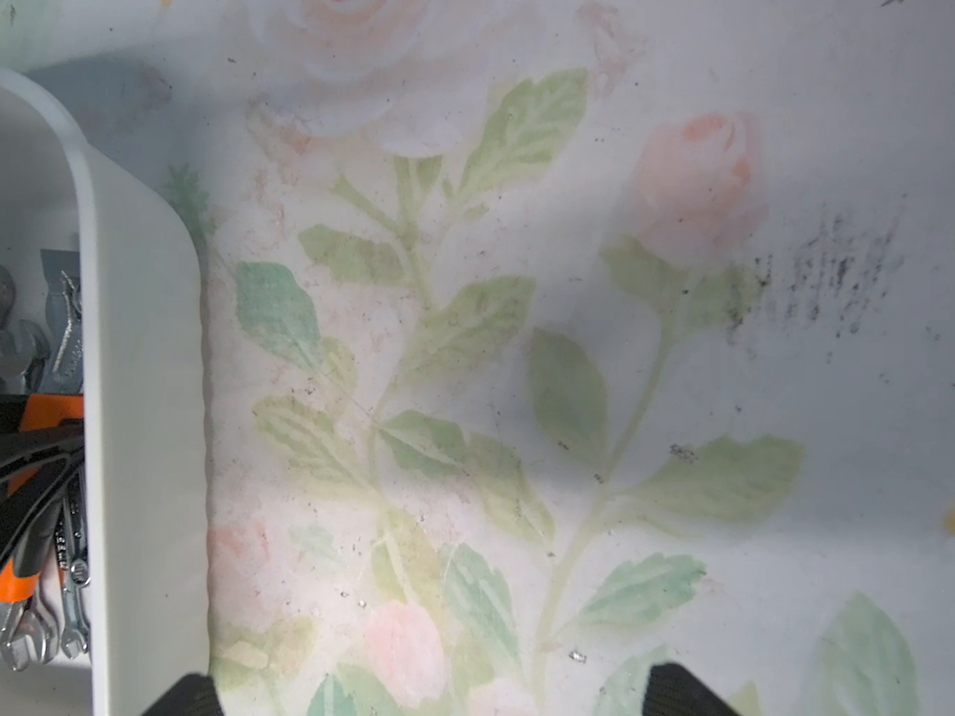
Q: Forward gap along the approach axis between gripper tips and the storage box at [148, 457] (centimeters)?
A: Still 7.4 cm.
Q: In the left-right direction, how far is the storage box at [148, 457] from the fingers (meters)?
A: About 0.092 m to the left.
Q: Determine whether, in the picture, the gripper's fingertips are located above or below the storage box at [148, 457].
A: In the picture, the gripper's fingertips are below the storage box at [148, 457].
